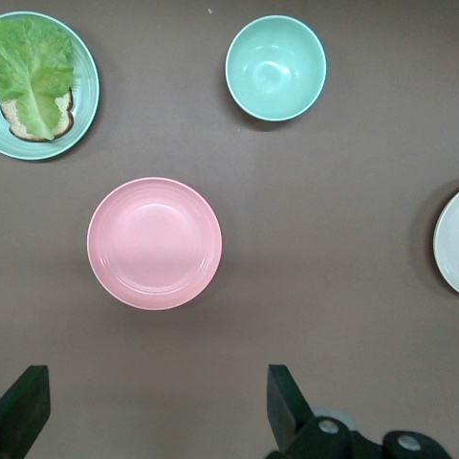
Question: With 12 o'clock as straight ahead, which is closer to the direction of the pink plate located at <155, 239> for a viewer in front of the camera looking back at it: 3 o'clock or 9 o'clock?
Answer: 3 o'clock

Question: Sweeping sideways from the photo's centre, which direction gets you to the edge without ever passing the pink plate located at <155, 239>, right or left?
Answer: right

